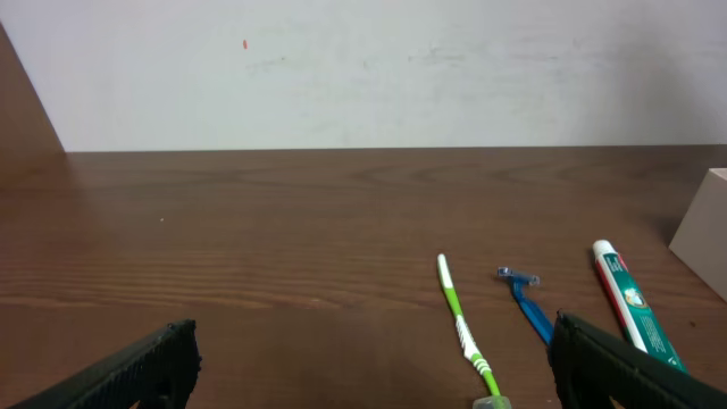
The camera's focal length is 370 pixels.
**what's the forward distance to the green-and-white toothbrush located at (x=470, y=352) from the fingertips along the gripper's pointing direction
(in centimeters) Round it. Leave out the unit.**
12

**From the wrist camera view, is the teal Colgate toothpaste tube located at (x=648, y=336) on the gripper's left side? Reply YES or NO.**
NO

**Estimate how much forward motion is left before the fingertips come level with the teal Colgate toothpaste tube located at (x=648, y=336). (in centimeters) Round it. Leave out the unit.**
13

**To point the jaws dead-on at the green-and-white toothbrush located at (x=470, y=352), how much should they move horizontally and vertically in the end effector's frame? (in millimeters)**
right 77, then down 144

